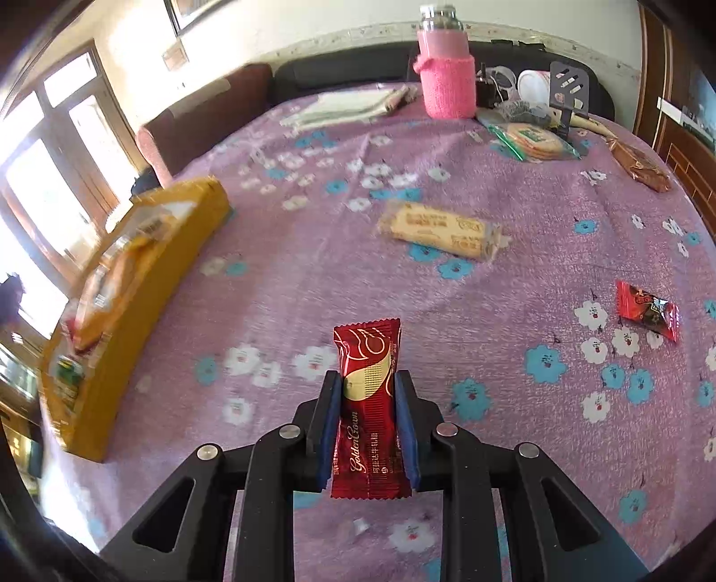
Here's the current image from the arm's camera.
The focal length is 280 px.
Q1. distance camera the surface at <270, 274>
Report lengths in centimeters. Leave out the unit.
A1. 20.2

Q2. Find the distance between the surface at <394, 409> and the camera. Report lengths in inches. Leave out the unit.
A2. 4.1

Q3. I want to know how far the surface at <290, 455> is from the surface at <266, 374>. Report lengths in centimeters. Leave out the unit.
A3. 9.3

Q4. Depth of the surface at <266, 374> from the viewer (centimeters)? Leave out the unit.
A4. 15.5

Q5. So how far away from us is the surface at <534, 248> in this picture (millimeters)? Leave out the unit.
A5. 170

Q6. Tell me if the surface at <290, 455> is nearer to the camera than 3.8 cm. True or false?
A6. False.

